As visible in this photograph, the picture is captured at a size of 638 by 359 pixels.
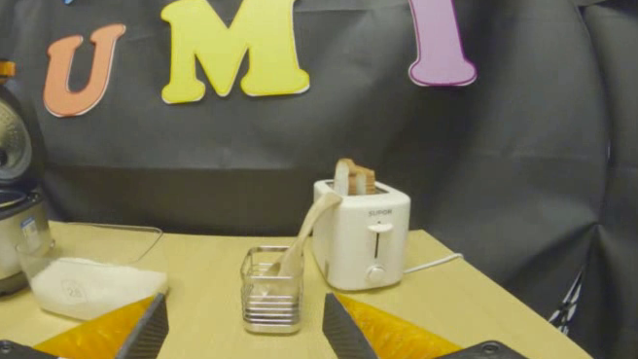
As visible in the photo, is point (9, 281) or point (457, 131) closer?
point (9, 281)

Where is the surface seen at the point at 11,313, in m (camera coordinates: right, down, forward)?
(-0.417, 0.226, 0.249)

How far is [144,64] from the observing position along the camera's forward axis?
2.131 ft

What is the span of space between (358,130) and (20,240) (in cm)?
63.4

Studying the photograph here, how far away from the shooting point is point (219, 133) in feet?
2.143

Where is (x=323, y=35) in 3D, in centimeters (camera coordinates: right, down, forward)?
(2.5, -33.1, 59.7)

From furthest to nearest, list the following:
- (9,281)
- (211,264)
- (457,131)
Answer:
1. (457,131)
2. (211,264)
3. (9,281)

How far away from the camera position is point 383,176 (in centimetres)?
65.8

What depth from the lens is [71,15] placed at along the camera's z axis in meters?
0.659

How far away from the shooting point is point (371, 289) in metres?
0.471

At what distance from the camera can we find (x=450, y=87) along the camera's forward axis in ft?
1.973

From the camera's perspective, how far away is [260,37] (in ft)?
1.999

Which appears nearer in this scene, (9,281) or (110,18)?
(9,281)

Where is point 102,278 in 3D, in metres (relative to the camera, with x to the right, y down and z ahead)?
(-0.254, 0.140, 0.305)

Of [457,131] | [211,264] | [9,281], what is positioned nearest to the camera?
[9,281]

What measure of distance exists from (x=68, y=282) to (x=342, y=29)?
2.250ft

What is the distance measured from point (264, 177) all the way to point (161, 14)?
538mm

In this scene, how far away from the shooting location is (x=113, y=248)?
0.582 m

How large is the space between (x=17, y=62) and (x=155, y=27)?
602 mm

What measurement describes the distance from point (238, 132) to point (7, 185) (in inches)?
19.80

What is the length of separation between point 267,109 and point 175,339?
50.6cm

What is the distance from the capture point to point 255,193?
0.678 meters

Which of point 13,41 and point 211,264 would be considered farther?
point 13,41
